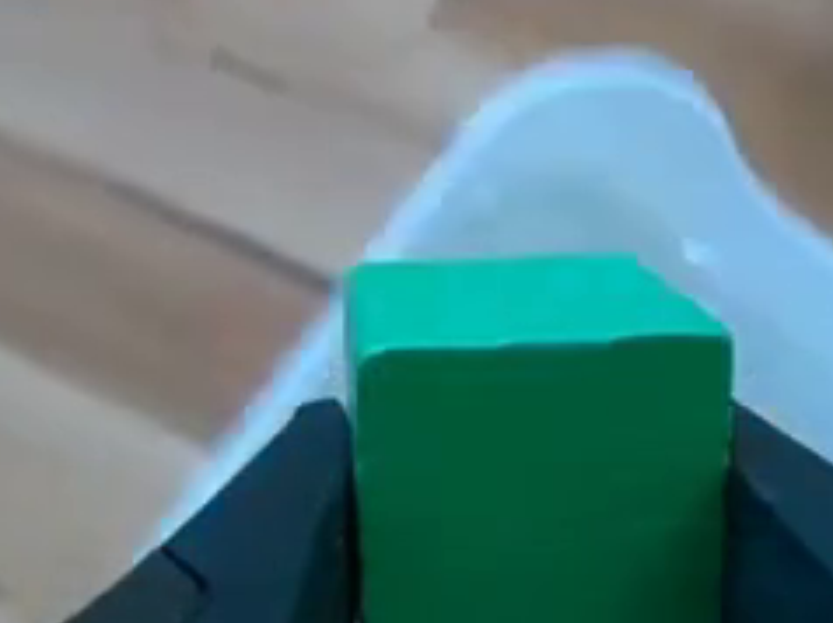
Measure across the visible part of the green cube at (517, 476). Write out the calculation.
Real span ≈ 2.9 cm
Edge pixels: (354, 482), (724, 469)
Apparent span = √((724 − 354)² + (482 − 469)²) = 370 px
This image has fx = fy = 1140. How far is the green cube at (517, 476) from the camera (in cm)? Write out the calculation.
Distance from the camera = focal length × real span / apparent span = 1140 × 2.9 / 370 = 8.9 cm
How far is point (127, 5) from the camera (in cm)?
24.0
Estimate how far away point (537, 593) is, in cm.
8.9
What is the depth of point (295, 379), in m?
0.238
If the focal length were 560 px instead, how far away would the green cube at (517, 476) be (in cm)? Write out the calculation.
Distance from the camera = focal length × real span / apparent span = 560 × 2.9 / 370 = 4.4 cm
